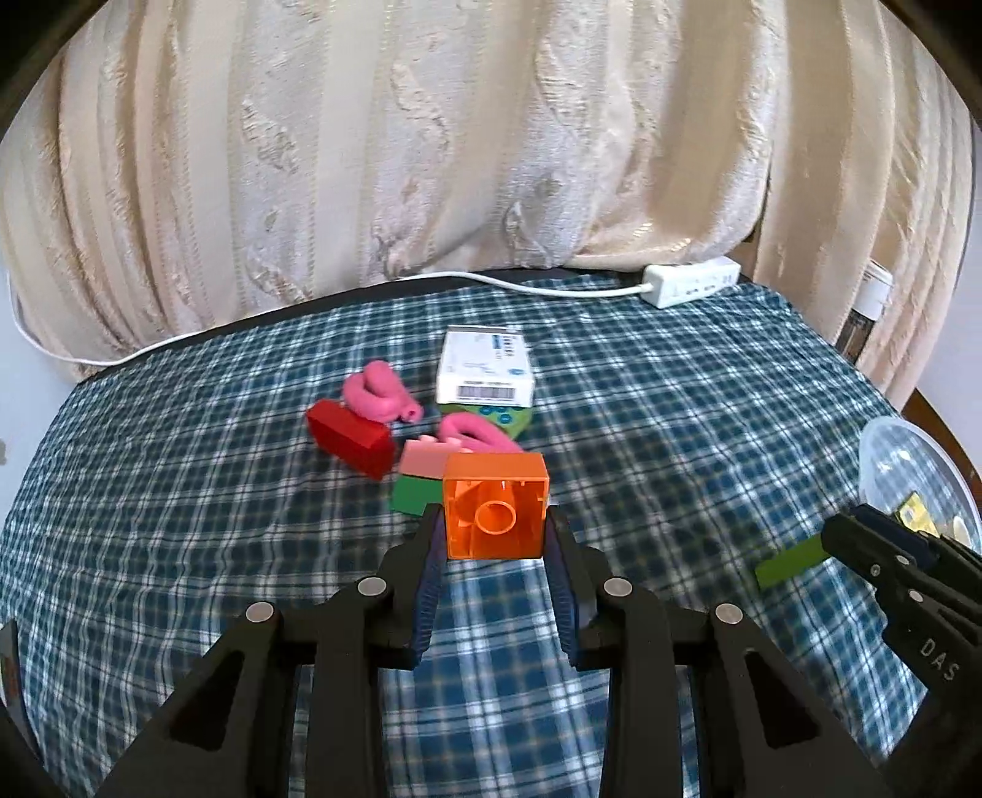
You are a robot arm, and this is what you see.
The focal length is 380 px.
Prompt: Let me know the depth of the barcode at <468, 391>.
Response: around 24.5 cm

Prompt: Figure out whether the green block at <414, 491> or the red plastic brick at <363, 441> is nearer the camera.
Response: the green block

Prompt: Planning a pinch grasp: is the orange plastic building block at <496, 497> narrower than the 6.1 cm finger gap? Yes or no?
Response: yes

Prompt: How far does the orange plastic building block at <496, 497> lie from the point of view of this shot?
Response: around 11.0 cm

